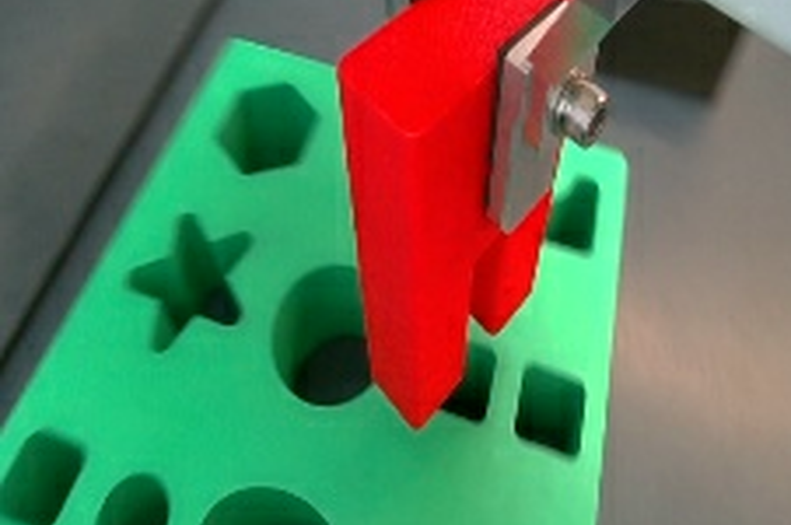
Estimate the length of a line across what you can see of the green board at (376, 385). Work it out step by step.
Physical span ≈ 23.4 cm
Endpoints: (47, 357), (605, 405)
Span in pixels = √((605 - 47)² + (405 - 357)²) = 560 px
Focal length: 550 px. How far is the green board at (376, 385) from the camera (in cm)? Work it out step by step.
Distance = focal length · physical span / span in pixels = 550 · 23.4 / 560 = 23.0 cm
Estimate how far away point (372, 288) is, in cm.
15.7
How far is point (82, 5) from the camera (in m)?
0.39
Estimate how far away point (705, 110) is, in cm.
37.6
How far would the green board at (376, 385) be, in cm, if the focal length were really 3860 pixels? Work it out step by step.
Distance = focal length · physical span / span in pixels = 3860 · 23.4 / 560 = 161.3 cm
